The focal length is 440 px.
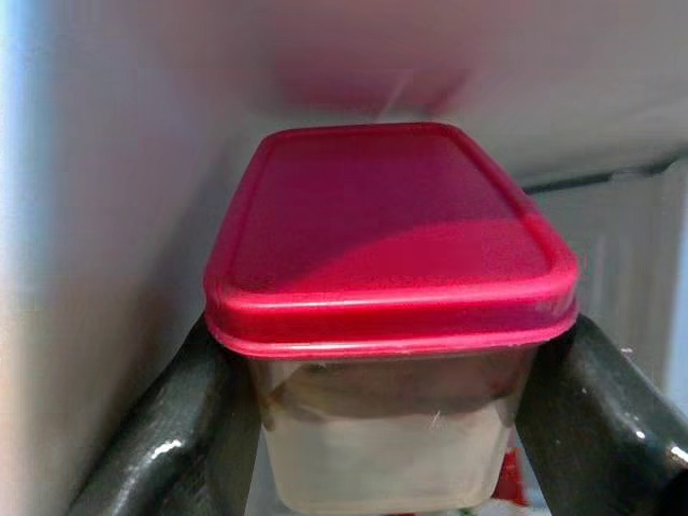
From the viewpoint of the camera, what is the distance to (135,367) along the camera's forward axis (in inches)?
2.72

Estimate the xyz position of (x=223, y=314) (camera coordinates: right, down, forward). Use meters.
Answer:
(-0.017, 0.008, 0.061)

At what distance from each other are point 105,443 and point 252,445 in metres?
0.027

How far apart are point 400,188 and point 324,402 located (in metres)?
0.043

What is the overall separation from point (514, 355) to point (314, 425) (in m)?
0.037

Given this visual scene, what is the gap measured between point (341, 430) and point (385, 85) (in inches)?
3.02

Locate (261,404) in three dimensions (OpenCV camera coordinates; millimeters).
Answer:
(-14, 26, 76)

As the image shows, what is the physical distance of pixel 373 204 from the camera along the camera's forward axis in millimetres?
82

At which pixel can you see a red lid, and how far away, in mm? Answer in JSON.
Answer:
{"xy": [387, 246], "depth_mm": 69}

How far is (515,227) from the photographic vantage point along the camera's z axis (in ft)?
0.241

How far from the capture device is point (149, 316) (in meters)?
0.073

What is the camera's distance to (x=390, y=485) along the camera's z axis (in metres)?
0.090

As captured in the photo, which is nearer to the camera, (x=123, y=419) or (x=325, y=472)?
(x=123, y=419)

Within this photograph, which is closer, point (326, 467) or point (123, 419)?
point (123, 419)

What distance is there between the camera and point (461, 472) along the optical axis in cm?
8.8

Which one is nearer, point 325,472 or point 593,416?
point 593,416

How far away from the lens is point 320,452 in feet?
0.274

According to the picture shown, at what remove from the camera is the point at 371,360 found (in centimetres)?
6.3
